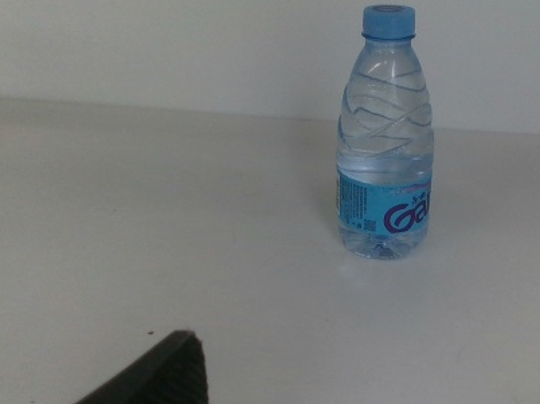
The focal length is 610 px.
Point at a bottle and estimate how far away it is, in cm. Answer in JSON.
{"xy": [386, 148], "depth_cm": 38.1}
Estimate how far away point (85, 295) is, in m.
0.388
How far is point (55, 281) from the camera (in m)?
0.399
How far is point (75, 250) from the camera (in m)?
0.430
